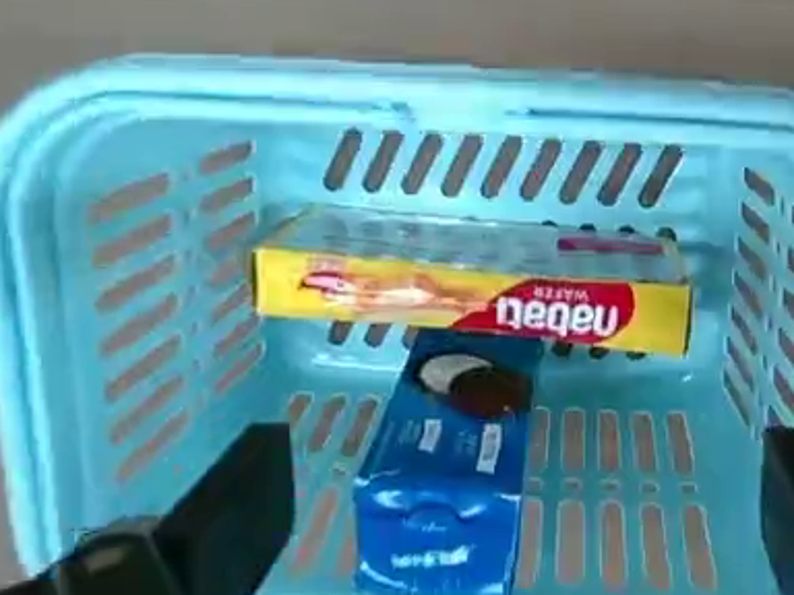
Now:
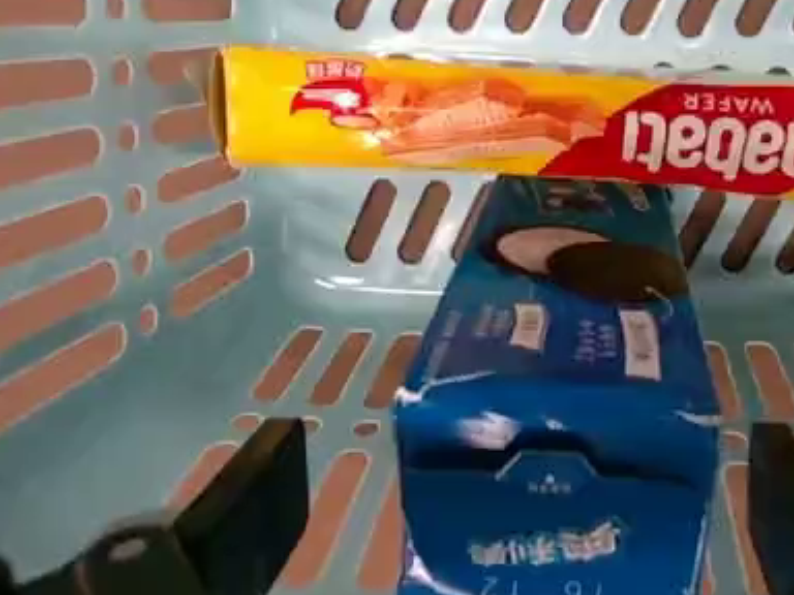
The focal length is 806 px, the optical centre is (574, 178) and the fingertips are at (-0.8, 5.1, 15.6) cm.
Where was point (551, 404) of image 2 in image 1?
[434, 487]
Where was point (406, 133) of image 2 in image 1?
[366, 304]
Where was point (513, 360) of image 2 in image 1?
[417, 460]
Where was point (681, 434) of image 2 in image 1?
[500, 504]
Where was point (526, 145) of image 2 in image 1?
[439, 313]
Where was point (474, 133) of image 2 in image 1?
[408, 306]
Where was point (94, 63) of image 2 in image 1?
[177, 253]
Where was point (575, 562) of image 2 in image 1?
[446, 566]
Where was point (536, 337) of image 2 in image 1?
[432, 443]
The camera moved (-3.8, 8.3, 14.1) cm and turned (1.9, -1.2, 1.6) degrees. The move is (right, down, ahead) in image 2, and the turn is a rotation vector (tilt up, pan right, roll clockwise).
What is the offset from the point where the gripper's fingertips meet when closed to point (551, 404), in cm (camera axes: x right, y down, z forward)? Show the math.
In image 1: (434, 487)
Lens distortion: small
With the camera's turn undone = (434, 487) rotated by (-1.9, 1.2, -1.6) degrees = (459, 521)
Shift in y = 521 − 404 = 117 px
Pixels from centre = 521 − 178 = 343 px
Depth = (focal length × move down − pixels from centre × move ahead) ÷ shift = (806 × 8.3 − 343 × 14.1) ÷ 117 = (6689.8 − 4836.3) ÷ 117 = 1853.5 ÷ 117 = 15.8 cm
Right of the camera = (x − centre x) × depth ÷ focal length = (551 − 574) × 15.8 ÷ 806 = -0.5 cm
Down from the camera = (y − centre y) × depth ÷ focal length = (404 − 178) × 15.8 ÷ 806 = 4.4 cm
From the fingertips = (right, down, depth) − fingertips = (-0.5, 4.4, 15.8) − (-0.8, 5.1, 15.6) = (0.3, -0.7, 0.2) cm
If I closed now, would that point be between the fingertips? yes
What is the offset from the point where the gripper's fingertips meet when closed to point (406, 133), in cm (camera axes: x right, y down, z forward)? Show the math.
In image 1: (366, 304)
Lens distortion: small
With the camera's turn undone = (366, 304) rotated by (-1.9, 1.2, -1.6) degrees = (387, 336)
Shift in y = 336 − 133 = 203 px
Pixels from centre = 336 − 178 = 158 px
Depth = (focal length × move down − pixels from centre × move ahead) ÷ shift = (806 × 8.3 − 158 × 14.1) ÷ 203 = (6689.8 − 2227.8) ÷ 203 = 4462 ÷ 203 = 22.0 cm
Right of the camera = (x − centre x) × depth ÷ focal length = (406 − 574) × 22.0 ÷ 806 = -4.6 cm
Down from the camera = (y − centre y) × depth ÷ focal length = (133 − 178) × 22.0 ÷ 806 = -1.2 cm
From the fingertips = (right, down, depth) − fingertips = (-4.6, -1.2, 22.0) − (-0.8, 5.1, 15.6) = (-3.8, -6.3, 6.4) cm
If I closed now, would that point be between the fingertips? no
